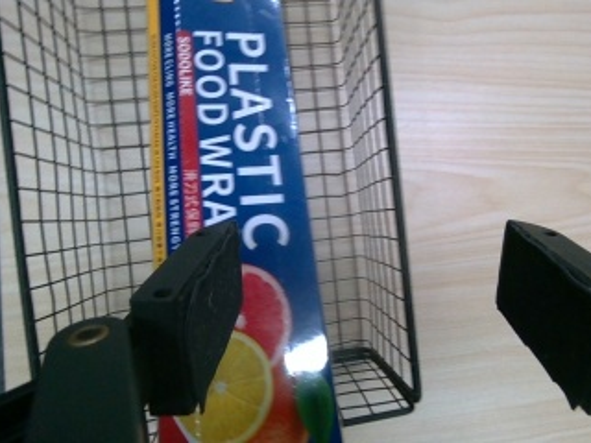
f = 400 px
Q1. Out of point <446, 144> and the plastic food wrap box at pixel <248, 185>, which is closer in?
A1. The plastic food wrap box at pixel <248, 185>.

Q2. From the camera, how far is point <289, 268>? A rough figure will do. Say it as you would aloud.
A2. Twelve centimetres.

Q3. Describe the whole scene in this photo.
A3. A black wire basket sits on a pale wooden surface, and a long, mostly blue box lies inside it. Two dark gripper fingers reach in from the left and right edges, with the left one covering part of the box.

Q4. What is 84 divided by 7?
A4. 12

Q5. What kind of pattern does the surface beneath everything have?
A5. It has a pale, streaky wood-grain pattern.

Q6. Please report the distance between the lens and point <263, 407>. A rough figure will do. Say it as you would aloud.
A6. Twelve centimetres.

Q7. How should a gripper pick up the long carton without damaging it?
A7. Grip its sides gently, without crushing it.

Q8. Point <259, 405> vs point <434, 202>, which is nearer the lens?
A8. Point <259, 405>.

